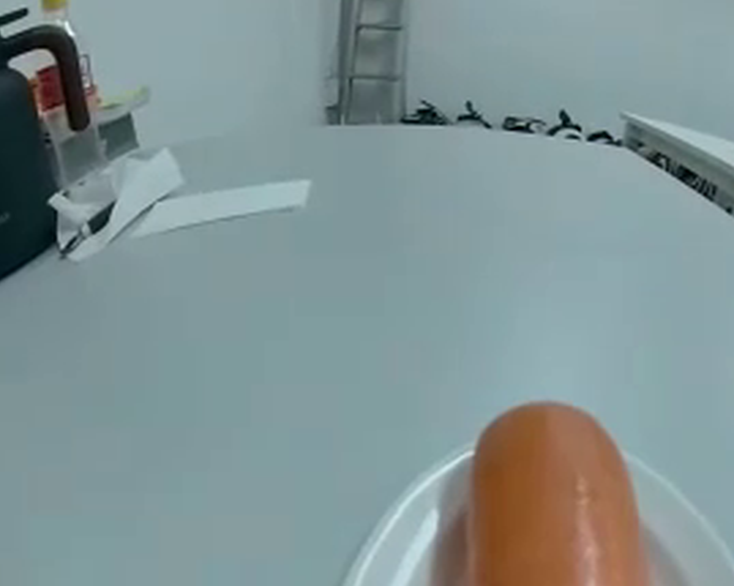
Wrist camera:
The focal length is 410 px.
Estimate the distance between the camera and the spot at x=345, y=363. A rough figure will do. Answer: I'd say 20 centimetres.
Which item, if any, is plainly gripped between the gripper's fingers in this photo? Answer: Nothing that can be seen
Give me the range from the camera to the sausage at x=552, y=551. A rough figure will do. Answer: Around 7 centimetres.
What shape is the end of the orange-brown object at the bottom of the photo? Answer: Its end is smoothly rounded, like a dome.
closer to camera: the white plate at x=375, y=573 or the spot at x=206, y=568? Answer: The white plate at x=375, y=573.
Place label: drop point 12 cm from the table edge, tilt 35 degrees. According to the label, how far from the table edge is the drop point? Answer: The drop point is 12 cm from the table edge.
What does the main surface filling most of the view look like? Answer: It is a smooth, plain grey tabletop.
